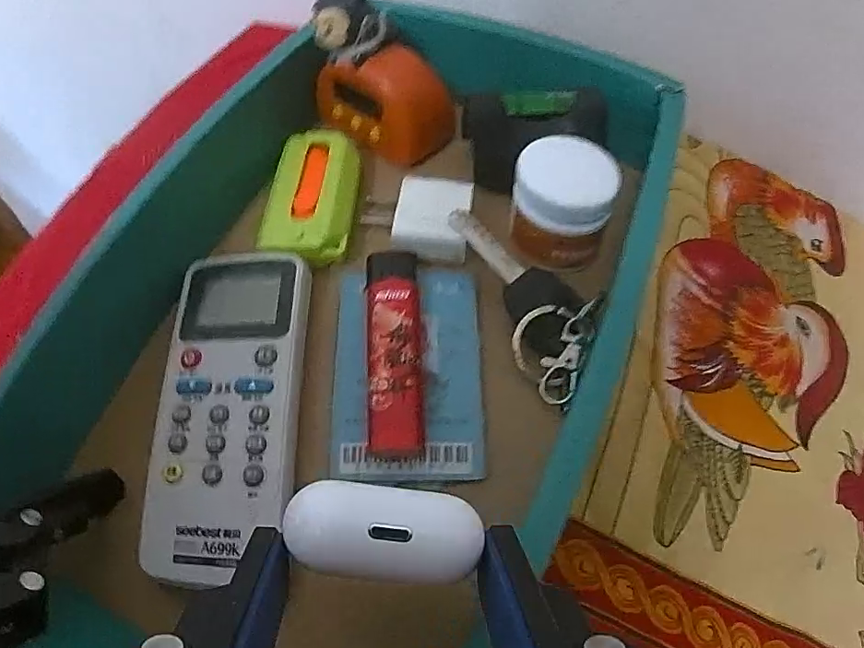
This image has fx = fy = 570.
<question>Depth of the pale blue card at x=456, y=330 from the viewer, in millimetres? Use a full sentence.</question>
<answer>The z-distance from the camera to the pale blue card at x=456, y=330 is 198 mm.</answer>
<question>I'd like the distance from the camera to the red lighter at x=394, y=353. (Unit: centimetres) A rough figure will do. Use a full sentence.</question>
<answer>The distance from the camera to the red lighter at x=394, y=353 is 19 cm.</answer>
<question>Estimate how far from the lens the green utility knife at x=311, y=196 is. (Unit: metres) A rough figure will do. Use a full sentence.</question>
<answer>The green utility knife at x=311, y=196 has a depth from the camera of 0.22 m.</answer>
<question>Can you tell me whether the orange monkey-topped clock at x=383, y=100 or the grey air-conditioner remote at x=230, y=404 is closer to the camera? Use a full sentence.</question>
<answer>Depth-wise, of the orange monkey-topped clock at x=383, y=100 and the grey air-conditioner remote at x=230, y=404, the nearer is the grey air-conditioner remote.</answer>
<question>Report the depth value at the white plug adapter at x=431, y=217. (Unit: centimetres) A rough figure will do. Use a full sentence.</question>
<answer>Looking through the camera, the white plug adapter at x=431, y=217 is about 20 cm away.</answer>
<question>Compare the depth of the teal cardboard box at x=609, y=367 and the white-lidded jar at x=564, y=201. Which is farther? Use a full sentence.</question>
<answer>Given the teal cardboard box at x=609, y=367 and the white-lidded jar at x=564, y=201, the farther one from the lens is the white-lidded jar.</answer>
